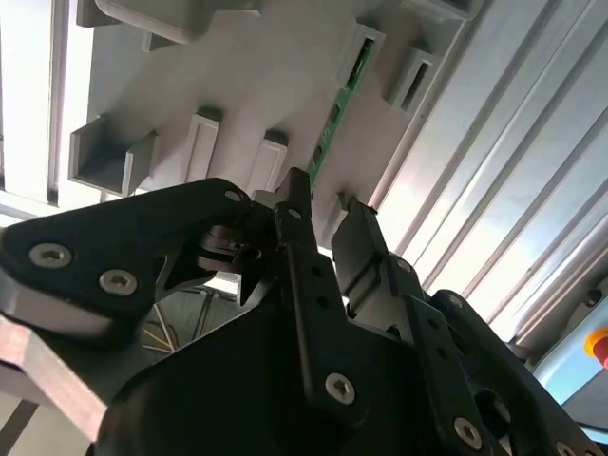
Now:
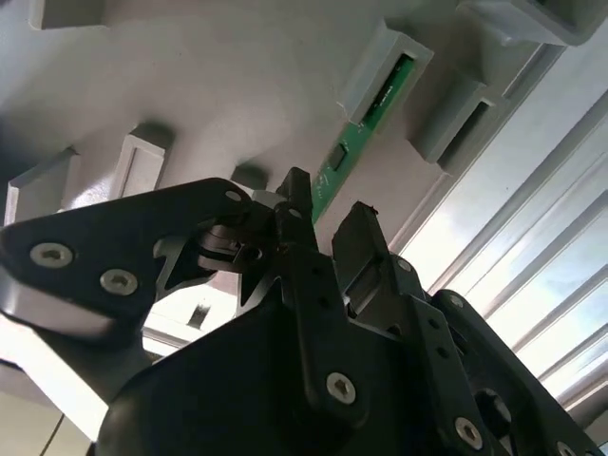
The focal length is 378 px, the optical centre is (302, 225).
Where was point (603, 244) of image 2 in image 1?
[545, 162]
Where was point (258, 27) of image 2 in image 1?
[272, 33]
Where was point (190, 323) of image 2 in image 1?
hidden
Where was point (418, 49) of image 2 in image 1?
[375, 34]
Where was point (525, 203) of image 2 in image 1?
[478, 136]
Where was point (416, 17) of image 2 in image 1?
[375, 13]
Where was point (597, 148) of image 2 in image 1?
[522, 88]
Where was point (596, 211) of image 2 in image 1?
[533, 136]
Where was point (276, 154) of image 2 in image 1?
[293, 118]
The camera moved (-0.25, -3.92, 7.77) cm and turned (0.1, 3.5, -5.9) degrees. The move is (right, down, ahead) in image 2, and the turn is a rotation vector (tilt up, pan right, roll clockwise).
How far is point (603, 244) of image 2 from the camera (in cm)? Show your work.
Match in image 1: (545, 162)
Lens distortion: small
With the camera's turn undone = (545, 162) rotated by (-0.1, -3.5, 5.9) degrees = (518, 188)
Shift in x = 518 - 603 = -85 px
Pixels from centre = 518 - 302 = 216 px
Depth = (focal length * move right - pixels from centre * move ahead) / shift = (378 * (-0.25) - 216 * 7.77) / (-85) = (-94.5 - 1678.32) / (-85) = -1772.82 / (-85) = 20.9 cm
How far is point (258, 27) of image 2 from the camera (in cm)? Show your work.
Match in image 1: (272, 33)
Lens distortion: small
With the camera's turn undone = (272, 33) rotated by (-0.1, -3.5, 5.9) degrees = (269, 30)
Shift in x = 269 - 258 = 11 px
Pixels from centre = 269 - 302 = -33 px
Depth = (focal length * move right - pixels from centre * move ahead) / shift = (378 * (-0.25) - (-33) * 7.77) / 11 = (-94.5 - (-256.41)) / 11 = 161.91 / 11 = 14.7 cm
